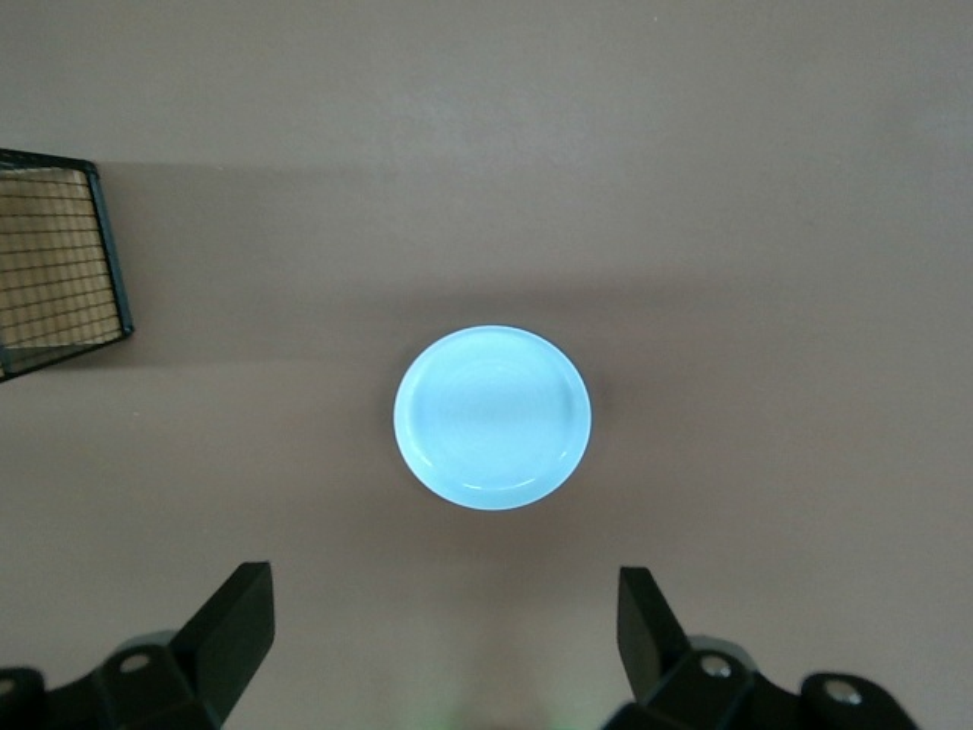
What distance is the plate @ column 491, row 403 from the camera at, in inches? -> The plate @ column 491, row 403 sits about 22.2 in away.
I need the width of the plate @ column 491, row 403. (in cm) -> That'd be about 18.5 cm.
